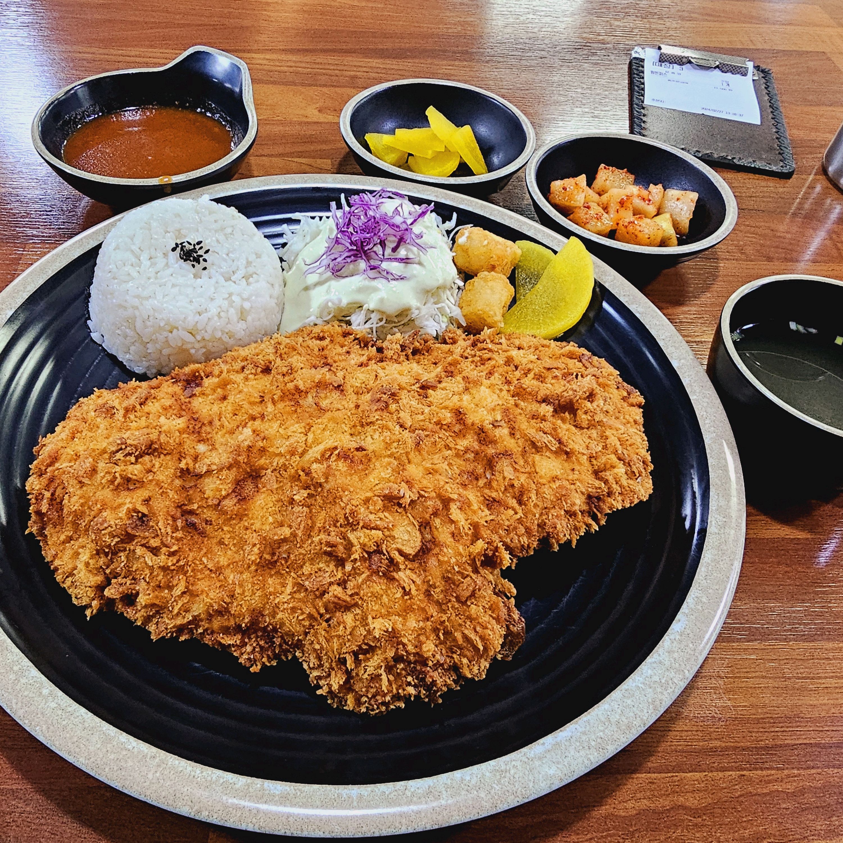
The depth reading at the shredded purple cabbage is 46.5cm.
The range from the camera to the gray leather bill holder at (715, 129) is 60.5cm.
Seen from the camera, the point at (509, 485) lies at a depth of 38.0cm.
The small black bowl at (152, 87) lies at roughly 52.8cm from the camera.
